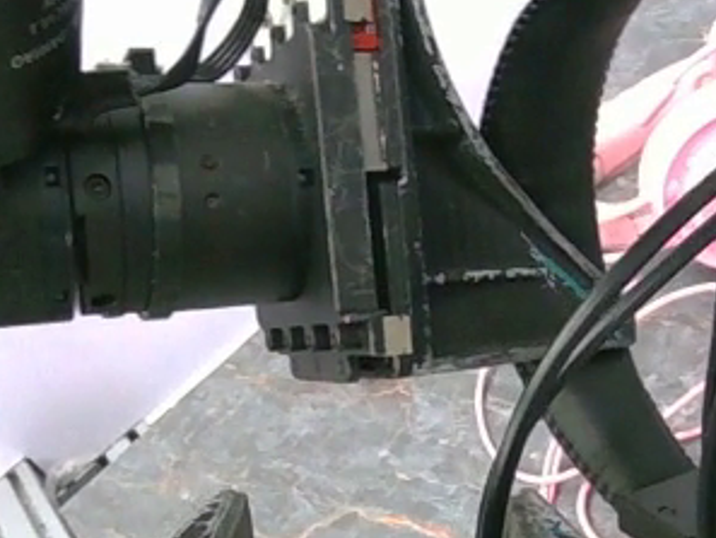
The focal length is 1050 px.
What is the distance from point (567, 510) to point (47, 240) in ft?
1.154

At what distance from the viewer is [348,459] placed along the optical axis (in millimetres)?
625

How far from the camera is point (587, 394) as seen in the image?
0.291 meters

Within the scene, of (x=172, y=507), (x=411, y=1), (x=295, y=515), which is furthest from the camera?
(x=172, y=507)

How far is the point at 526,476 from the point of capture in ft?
1.780

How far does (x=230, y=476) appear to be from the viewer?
2.201 feet

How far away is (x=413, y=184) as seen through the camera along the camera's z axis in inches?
10.28

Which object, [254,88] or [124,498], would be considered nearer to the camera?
[254,88]

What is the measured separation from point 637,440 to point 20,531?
57.3 cm

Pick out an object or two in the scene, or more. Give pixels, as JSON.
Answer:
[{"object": "thin black cable", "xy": [495, 534]}]

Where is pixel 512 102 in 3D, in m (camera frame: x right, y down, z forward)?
(0.041, -0.043, 0.279)

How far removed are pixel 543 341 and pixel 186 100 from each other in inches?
4.47

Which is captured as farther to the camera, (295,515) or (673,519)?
(295,515)

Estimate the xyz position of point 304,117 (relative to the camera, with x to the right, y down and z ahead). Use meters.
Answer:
(-0.013, -0.035, 0.255)

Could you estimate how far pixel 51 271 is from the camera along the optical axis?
0.239 meters

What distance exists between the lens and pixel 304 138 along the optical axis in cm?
25.6

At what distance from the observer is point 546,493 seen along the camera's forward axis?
1.730 feet
